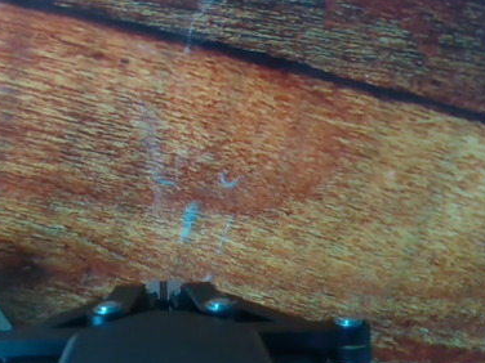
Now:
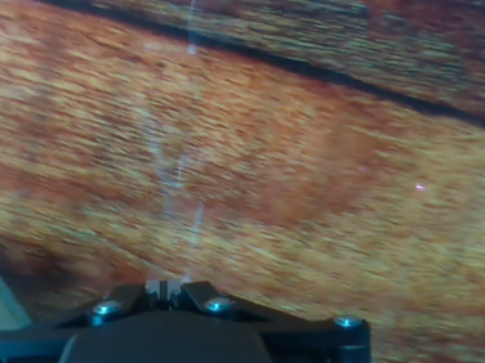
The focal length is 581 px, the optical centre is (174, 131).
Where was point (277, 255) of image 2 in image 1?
[244, 243]
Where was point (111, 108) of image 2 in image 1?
[77, 105]
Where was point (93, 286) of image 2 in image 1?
[65, 280]
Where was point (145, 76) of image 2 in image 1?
[109, 72]
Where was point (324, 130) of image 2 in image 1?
[285, 119]
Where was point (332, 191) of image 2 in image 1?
[296, 179]
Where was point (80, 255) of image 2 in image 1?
[50, 250]
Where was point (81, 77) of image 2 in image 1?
[47, 75]
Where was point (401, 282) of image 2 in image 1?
[367, 267]
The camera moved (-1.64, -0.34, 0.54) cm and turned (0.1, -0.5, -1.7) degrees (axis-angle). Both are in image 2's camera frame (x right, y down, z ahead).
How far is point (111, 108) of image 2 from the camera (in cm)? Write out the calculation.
Same point in image 1: (77, 105)
Lens distortion: small
Corrected for the turn = (77, 105) rotated by (-0.1, 0.5, 1.7) degrees = (83, 103)
Disparity in x = 83 - 111 = -28 px
Pixels from centre = 83 - 174 = -91 px
Depth = (focal length × move right - pixels from centre × move ahead) / disparity = (581 × (-1.64) - (-91) × 0.54) / (-28) = (-952.84 - (-49.14)) / (-28) = -903.7 / (-28) = 32.3 cm
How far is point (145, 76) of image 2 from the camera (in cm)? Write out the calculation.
Same point in image 1: (109, 72)
Lens distortion: small
Corrected for the turn = (109, 72) rotated by (-0.1, 0.5, 1.7) degrees = (116, 71)
Disparity in x = 116 - 145 = -29 px
Pixels from centre = 116 - 174 = -58 px
Depth = (focal length × move right - pixels from centre × move ahead) / disparity = (581 × (-1.64) - (-58) × 0.54) / (-29) = (-952.84 - (-31.32)) / (-29) = -921.52 / (-29) = 31.8 cm
